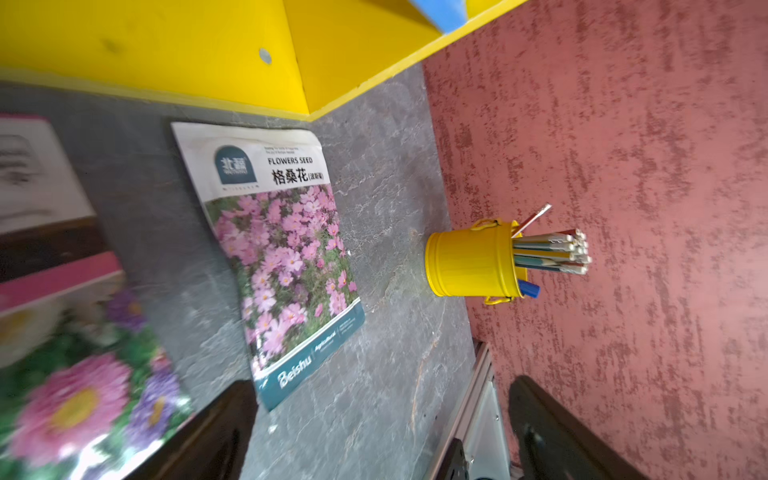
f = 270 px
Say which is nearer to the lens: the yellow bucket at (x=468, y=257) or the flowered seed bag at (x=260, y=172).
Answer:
Closer: the flowered seed bag
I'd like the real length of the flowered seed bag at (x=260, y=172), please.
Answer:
It comes to about 172 mm.
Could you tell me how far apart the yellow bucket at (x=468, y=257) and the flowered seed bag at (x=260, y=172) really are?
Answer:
The distance is about 263 mm.
